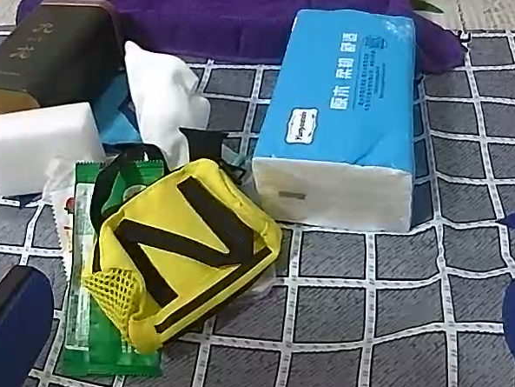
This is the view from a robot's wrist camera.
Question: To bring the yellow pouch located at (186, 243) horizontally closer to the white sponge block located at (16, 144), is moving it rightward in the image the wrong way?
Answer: Yes

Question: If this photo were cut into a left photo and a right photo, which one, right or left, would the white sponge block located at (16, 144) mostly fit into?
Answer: Left

